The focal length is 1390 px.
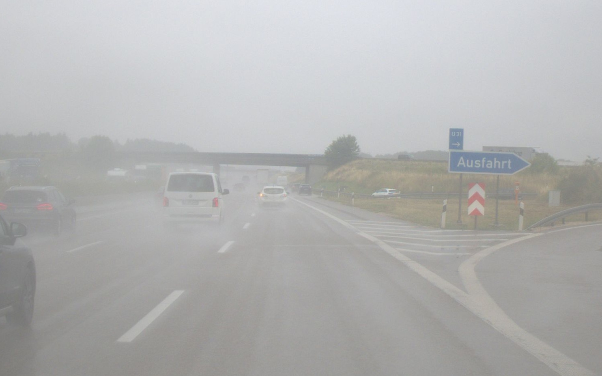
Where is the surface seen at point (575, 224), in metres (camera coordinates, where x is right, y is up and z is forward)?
(11.43, -1.53, 57.83)

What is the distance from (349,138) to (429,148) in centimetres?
344

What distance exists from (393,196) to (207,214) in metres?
16.8

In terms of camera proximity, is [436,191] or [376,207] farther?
[376,207]

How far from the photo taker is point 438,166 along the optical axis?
5858 cm

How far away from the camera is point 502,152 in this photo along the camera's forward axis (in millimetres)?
58332

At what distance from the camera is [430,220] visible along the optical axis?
5856 centimetres

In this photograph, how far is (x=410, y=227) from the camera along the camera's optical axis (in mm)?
58682

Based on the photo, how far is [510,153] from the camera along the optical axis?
58282 millimetres

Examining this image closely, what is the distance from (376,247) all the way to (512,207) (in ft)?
28.5

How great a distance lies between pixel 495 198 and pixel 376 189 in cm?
804

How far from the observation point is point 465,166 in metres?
58.4

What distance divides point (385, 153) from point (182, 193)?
55.6 feet

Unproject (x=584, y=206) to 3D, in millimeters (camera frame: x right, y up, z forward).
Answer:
(10455, -688, 51146)

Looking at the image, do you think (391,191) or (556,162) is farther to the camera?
(556,162)

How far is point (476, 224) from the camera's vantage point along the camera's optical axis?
170 feet

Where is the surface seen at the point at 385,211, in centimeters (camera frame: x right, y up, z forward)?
(359, -99, 5875)

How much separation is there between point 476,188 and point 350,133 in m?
8.62

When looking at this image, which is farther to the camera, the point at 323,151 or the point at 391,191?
the point at 323,151

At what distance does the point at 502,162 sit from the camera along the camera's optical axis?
191 ft

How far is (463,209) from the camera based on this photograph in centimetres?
5192
